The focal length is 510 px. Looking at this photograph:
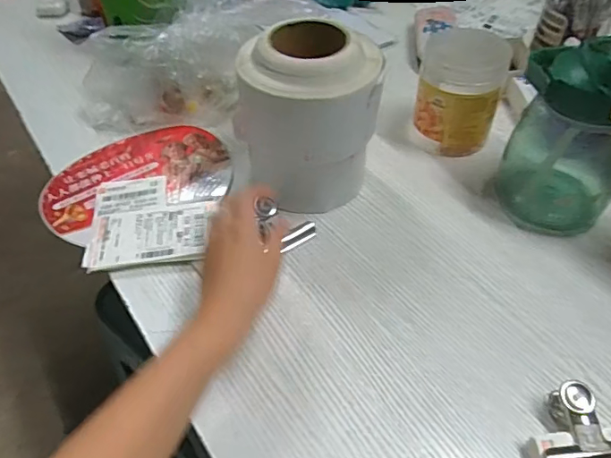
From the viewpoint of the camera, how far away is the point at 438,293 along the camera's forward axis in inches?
19.63

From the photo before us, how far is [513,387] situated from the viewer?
436mm

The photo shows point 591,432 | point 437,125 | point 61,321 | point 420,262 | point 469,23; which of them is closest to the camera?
point 591,432

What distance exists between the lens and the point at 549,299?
1.606 ft

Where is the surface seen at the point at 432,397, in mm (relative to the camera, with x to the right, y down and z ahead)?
(108, 143, 432)

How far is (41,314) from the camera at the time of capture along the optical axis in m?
1.37

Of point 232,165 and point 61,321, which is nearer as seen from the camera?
point 232,165

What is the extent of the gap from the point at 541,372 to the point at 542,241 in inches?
6.01

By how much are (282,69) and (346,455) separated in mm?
338

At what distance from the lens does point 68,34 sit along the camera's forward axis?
2.850ft

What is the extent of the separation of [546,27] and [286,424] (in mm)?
599

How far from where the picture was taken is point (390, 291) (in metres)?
0.50

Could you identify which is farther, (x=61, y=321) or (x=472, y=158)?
(x=61, y=321)

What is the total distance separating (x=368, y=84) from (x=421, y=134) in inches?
7.51

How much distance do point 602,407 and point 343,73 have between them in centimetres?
35.9

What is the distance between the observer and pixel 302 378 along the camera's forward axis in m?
0.45

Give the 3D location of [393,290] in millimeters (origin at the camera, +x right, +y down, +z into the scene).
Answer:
(86, 61, 503)

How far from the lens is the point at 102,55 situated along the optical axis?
0.65 metres

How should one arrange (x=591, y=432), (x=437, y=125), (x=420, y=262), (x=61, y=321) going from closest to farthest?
(x=591, y=432), (x=420, y=262), (x=437, y=125), (x=61, y=321)

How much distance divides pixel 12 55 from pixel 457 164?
738 millimetres

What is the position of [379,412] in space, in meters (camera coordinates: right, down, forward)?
(0.062, 0.154, 0.424)

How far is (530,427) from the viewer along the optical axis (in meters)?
0.41

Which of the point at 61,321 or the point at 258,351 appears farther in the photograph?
the point at 61,321
